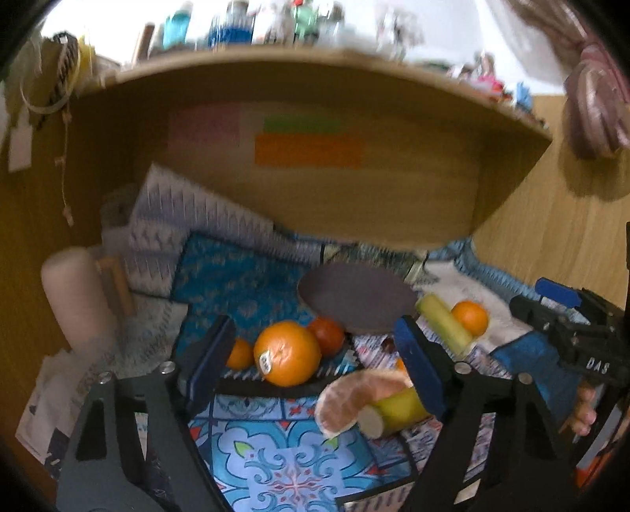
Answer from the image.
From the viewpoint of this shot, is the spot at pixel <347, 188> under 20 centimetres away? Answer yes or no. no
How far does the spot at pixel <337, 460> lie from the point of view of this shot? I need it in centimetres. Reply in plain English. The distance between the lens and the spot at pixel <337, 460> is 14.4 centimetres.
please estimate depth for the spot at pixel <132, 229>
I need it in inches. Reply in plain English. The z-distance from the camera to the spot at pixel <132, 229> is 9.4 inches.
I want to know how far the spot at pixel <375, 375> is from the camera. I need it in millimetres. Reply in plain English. The camera is separated from the spot at pixel <375, 375> by 218 millimetres.
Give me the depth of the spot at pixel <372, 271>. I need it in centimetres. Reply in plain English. Seen from the camera, the spot at pixel <372, 271> lies at a depth of 45.0 centimetres.
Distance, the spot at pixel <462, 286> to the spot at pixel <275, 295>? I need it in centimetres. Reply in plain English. The segment joining the spot at pixel <462, 286> and the spot at pixel <275, 295> has a length of 37.3 centimetres.
